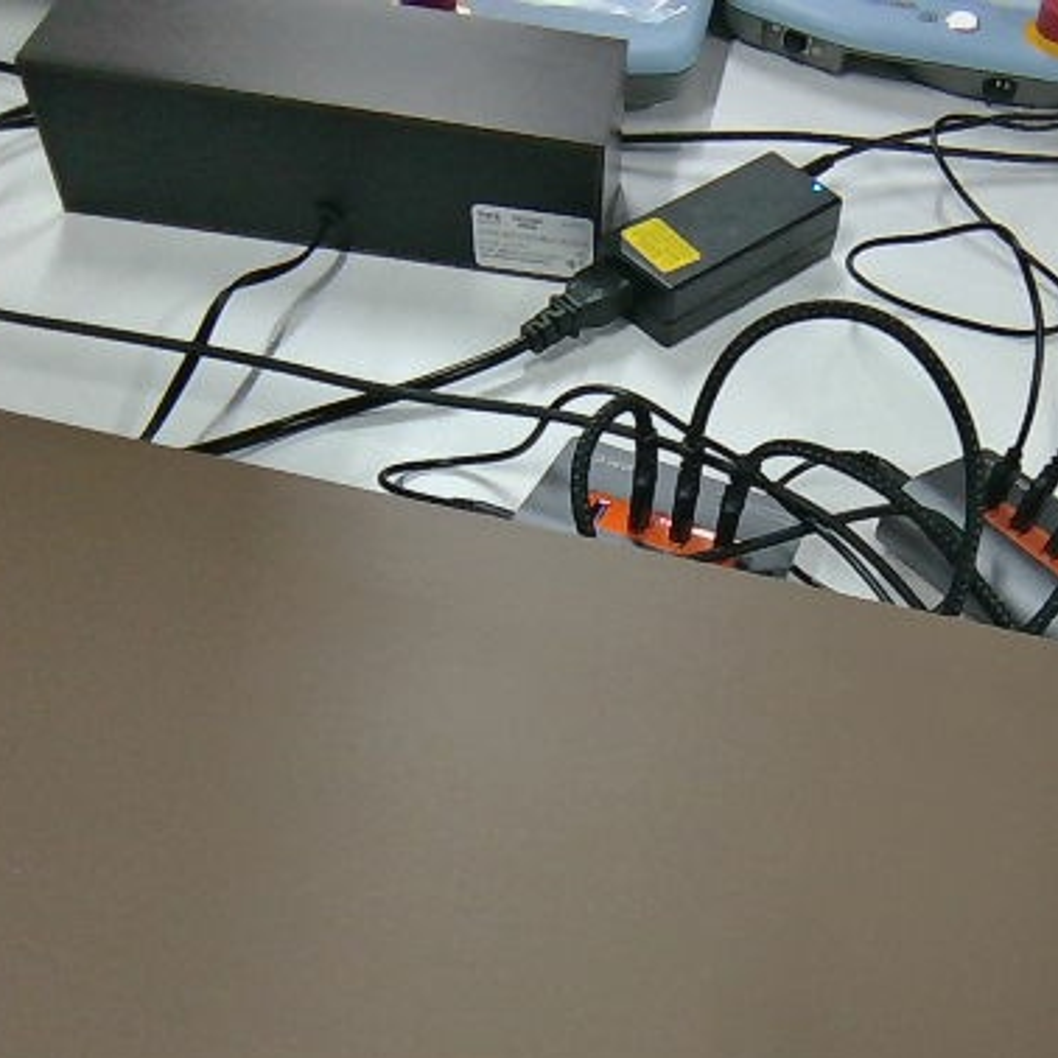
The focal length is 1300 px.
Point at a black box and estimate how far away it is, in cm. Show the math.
Position in the image: (457, 138)
Edge pixels: (23, 77), (616, 160)
Size in pixels = √((616 - 23)² + (160 - 77)²) = 599 px
Physical size ≈ 21.8 cm
Distance = focal length × physical size / size in pixels = 1300 × 21.8 / 599 = 47.3 cm
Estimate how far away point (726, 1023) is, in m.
0.298
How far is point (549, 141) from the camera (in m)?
0.490
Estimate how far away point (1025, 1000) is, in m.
0.312
